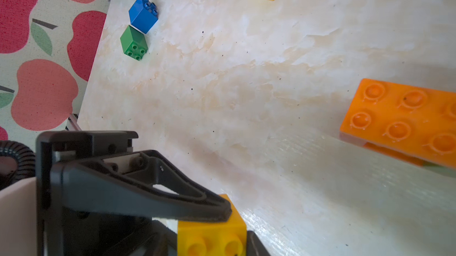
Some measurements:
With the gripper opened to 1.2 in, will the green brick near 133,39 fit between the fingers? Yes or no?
no

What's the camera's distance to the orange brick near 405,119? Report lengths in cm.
9.8 cm

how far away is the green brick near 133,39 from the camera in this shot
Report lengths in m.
0.324 m

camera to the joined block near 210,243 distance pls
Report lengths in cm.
8.2 cm

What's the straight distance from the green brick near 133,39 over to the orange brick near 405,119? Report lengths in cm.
35.7 cm

